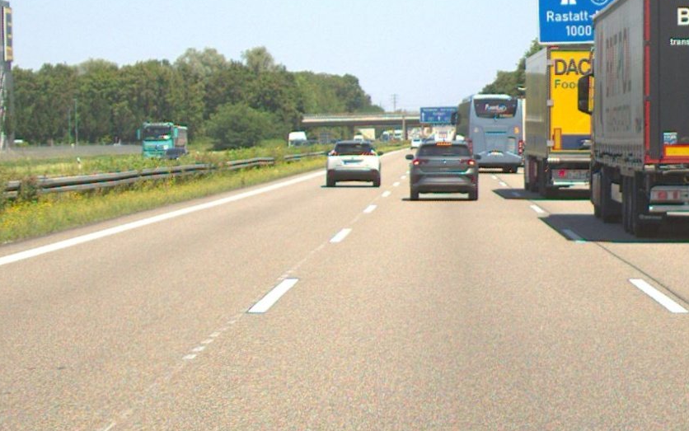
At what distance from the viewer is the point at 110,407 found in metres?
16.4

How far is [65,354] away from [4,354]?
0.44 meters

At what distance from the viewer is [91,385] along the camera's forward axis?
17762 mm

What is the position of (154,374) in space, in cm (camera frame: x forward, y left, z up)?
(1859, 124, -104)

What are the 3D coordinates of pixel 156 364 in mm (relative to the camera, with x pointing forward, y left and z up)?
(19581, 1299, -1020)

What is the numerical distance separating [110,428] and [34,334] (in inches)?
298

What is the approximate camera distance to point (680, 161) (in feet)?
133

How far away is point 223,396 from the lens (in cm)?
1693

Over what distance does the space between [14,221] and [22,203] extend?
489cm

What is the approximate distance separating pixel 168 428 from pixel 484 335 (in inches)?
292

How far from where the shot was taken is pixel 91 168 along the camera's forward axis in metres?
64.2

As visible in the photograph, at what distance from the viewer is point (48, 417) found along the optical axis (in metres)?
15.8

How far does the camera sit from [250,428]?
49.8 ft

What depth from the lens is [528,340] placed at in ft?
71.0

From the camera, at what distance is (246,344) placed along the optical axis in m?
21.3

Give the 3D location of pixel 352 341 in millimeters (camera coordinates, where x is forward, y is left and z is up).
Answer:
(21708, -63, -958)

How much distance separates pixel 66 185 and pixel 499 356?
1411 inches
